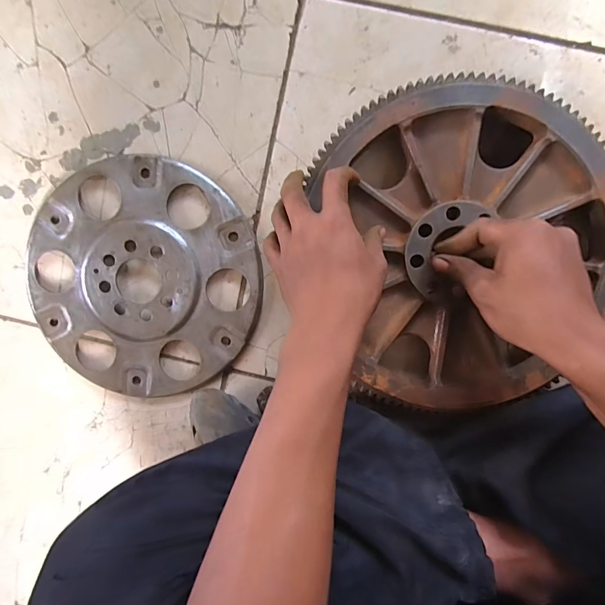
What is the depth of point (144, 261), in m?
0.415
